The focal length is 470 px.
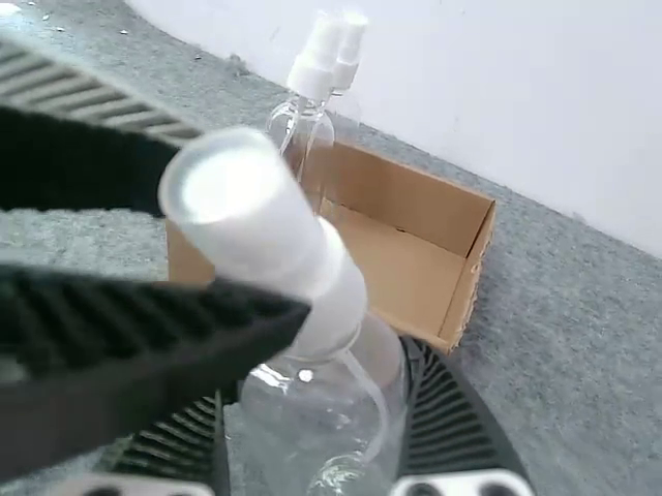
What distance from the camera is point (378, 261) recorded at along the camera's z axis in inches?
12.88

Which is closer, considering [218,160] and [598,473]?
[218,160]

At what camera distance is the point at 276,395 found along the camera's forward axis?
0.11m

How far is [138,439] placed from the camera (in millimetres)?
83

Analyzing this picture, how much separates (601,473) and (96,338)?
0.867ft

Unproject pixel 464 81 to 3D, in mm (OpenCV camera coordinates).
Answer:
(116, -156, 437)

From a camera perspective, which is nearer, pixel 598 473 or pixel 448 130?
pixel 598 473

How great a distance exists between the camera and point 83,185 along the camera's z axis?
0.251 feet

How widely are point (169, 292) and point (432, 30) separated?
434 mm

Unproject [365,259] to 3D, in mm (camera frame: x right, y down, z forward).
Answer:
(17, 8, 327)

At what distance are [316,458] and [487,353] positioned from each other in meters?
0.20

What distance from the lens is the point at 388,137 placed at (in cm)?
49.4

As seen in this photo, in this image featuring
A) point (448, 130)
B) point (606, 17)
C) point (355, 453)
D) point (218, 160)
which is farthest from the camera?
point (448, 130)

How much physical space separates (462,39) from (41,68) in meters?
0.41

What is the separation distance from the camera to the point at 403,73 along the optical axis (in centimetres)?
46.4

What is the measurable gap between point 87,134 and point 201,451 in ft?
0.19

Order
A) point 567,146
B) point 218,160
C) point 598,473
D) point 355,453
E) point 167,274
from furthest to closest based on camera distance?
point 567,146 > point 167,274 > point 598,473 > point 355,453 > point 218,160

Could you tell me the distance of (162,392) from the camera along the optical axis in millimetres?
61

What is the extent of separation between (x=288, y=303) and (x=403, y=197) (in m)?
0.28

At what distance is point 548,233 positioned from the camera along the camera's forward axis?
1.338ft

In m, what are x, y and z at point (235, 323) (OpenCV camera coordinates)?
(-0.016, 0.011, 0.070)

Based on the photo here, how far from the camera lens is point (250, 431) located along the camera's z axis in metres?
0.11
